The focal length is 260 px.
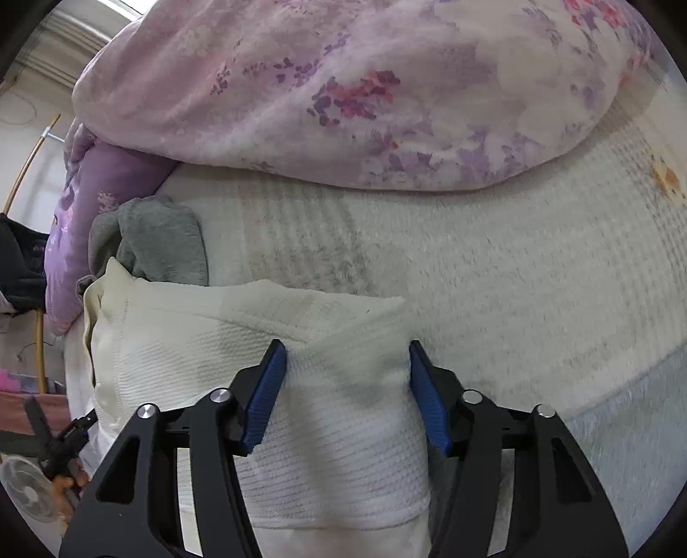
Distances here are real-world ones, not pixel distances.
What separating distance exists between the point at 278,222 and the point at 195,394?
10.4 cm

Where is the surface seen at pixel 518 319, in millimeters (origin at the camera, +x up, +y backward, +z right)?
(-16, -87, 70)

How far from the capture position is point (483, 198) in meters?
0.10

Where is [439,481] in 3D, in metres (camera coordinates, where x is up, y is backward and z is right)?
(-0.089, -0.086, 0.043)

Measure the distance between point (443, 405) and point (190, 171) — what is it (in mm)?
253

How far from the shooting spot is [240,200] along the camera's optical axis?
0.524 feet

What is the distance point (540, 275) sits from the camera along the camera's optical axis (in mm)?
86

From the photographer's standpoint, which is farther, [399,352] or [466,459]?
[399,352]

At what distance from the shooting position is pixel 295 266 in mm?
135

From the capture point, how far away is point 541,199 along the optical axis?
0.09 m

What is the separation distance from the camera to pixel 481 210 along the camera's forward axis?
10.2 cm

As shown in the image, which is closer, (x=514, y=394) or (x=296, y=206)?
(x=514, y=394)

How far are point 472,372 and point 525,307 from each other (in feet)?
0.11

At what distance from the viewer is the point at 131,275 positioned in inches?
6.54

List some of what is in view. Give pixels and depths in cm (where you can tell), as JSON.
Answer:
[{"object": "grey cloth", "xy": [159, 244], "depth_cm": 16.3}, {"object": "small white fan", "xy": [25, 493]}]

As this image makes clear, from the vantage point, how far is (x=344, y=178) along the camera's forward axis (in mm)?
125

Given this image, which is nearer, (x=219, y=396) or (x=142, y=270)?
(x=219, y=396)

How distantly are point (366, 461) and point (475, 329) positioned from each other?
0.229ft
